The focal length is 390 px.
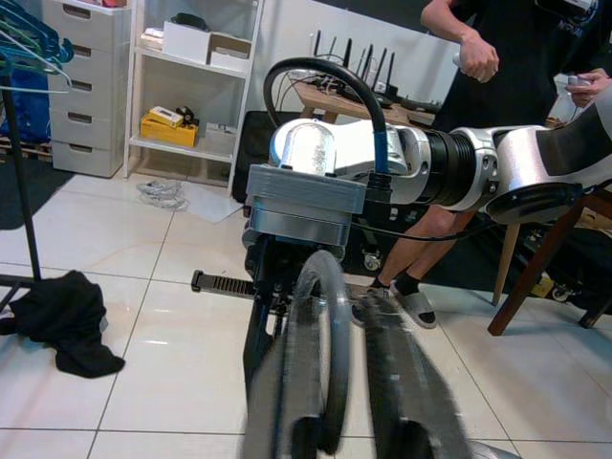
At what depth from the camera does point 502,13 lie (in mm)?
1020

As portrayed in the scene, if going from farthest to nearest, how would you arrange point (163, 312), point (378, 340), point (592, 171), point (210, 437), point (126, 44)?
point (126, 44), point (163, 312), point (210, 437), point (592, 171), point (378, 340)

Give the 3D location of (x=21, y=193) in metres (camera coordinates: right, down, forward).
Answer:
(-0.689, -0.086, 0.918)

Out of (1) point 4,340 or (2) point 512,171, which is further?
(1) point 4,340

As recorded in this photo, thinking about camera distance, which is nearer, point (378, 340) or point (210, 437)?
point (378, 340)

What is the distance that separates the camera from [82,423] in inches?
34.56

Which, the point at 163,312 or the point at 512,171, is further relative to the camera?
the point at 163,312

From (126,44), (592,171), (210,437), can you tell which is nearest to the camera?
(592,171)

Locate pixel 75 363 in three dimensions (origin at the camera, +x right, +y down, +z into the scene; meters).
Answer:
(-0.590, 0.336, 0.966)

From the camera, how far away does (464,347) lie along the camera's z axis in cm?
143.6

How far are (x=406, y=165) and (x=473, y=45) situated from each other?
814 millimetres

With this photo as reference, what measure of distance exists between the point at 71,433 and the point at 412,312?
113.7cm

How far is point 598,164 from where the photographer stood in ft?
0.920

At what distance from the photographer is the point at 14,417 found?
0.849 m

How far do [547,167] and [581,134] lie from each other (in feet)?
0.106

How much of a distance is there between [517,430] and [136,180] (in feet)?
6.077

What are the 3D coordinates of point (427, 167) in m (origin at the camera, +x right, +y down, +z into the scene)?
(0.091, -0.048, 0.300)

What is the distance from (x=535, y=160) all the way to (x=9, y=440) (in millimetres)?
1080

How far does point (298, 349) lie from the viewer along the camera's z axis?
0.076 m

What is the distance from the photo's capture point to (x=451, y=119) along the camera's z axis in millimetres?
1151

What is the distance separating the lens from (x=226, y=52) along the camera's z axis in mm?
1708

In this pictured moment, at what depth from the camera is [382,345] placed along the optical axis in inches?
3.15

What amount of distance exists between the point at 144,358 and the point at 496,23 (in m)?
1.309
